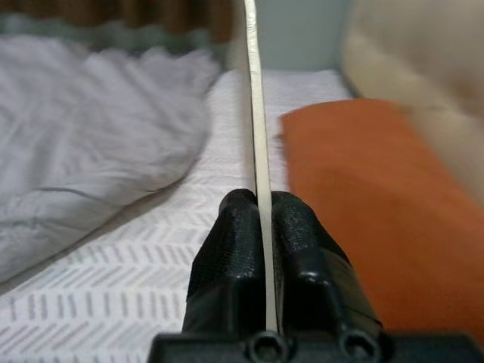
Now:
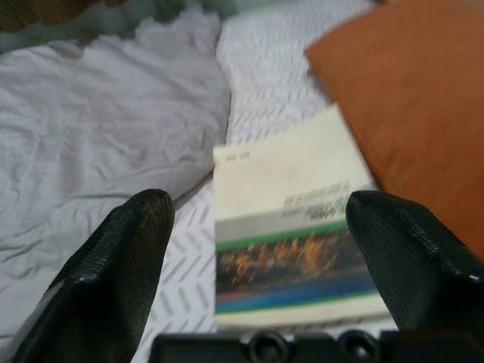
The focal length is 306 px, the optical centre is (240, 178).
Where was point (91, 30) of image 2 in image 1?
[103, 41]
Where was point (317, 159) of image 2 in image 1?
hidden
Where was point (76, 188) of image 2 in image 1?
[40, 180]
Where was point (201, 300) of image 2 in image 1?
[122, 306]
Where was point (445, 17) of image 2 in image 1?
[382, 129]
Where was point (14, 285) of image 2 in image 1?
out of view
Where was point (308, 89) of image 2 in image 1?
[272, 151]
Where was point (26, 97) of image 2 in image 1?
[20, 82]
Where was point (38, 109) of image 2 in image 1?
[28, 96]
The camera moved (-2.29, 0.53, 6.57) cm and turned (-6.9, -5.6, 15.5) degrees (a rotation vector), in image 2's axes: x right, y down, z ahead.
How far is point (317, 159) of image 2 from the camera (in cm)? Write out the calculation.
Match in image 1: hidden, so can't triangulate
Depth by eye ≈ 41.4 cm
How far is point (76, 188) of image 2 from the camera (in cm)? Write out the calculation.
Match in image 1: (40, 180)
Lens distortion: small
Without the rotation = (40, 180) rotated by (6.9, 5.6, -15.5) degrees = (83, 191)
Parallax in x = 83 − 76 = 7 px, too small to triangulate
Depth by eye ≈ 45.8 cm
